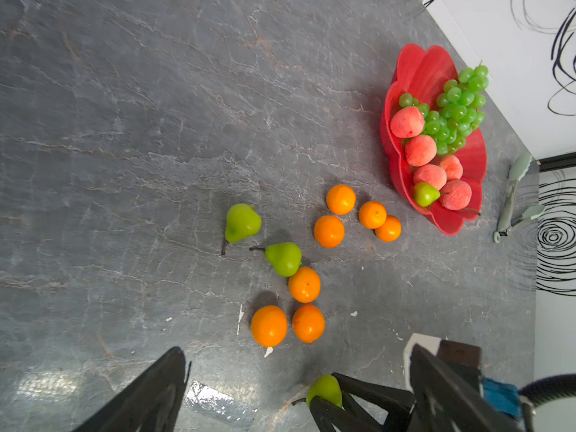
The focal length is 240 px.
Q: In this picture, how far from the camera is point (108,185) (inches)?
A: approximately 7.3 inches
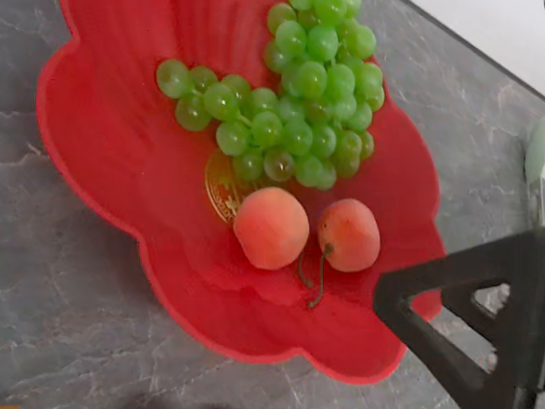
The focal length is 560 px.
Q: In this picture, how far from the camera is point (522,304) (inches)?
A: approximately 6.3 inches
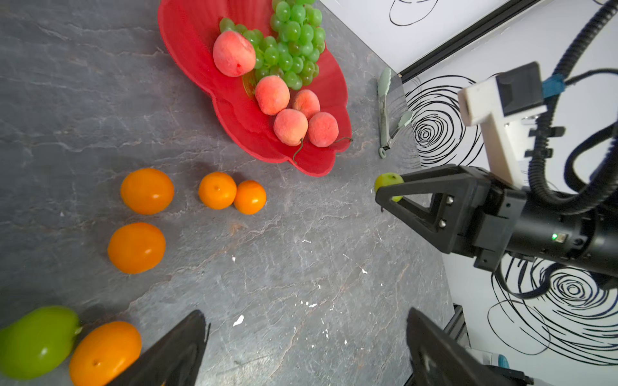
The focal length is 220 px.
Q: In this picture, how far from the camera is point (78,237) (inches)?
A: approximately 5.7 inches
